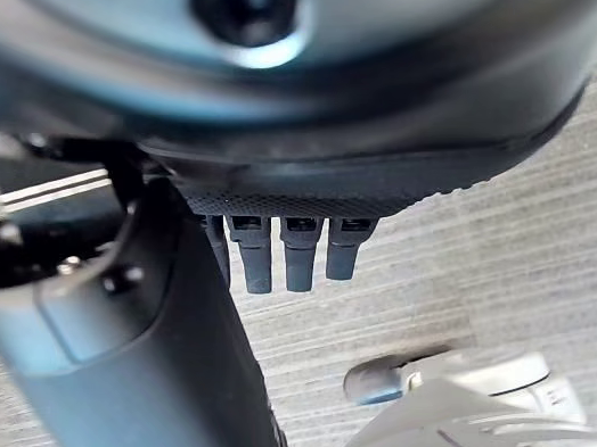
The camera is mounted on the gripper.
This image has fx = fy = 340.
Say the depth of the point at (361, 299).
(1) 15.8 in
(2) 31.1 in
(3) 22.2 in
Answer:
(3)
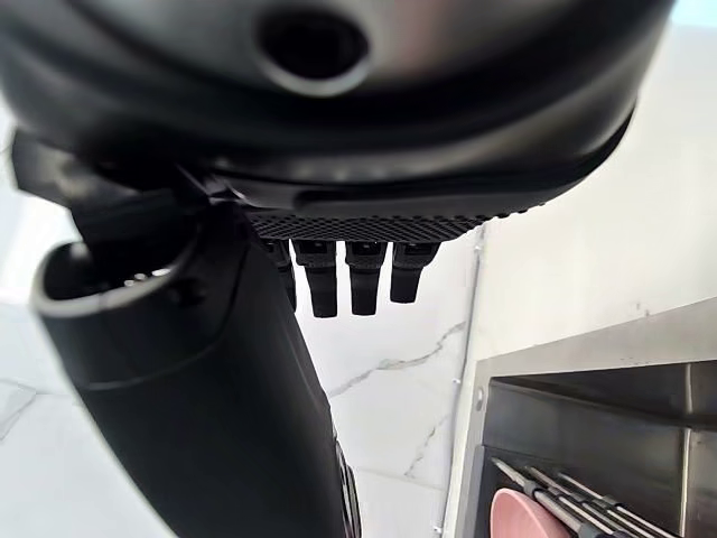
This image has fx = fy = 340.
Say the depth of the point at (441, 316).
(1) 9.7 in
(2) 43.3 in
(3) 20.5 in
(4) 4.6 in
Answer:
(3)
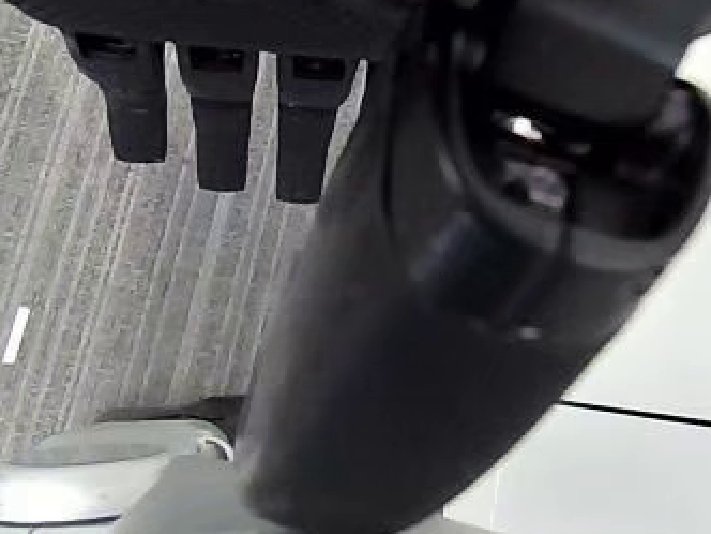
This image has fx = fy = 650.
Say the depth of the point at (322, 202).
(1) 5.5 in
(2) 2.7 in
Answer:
(2)
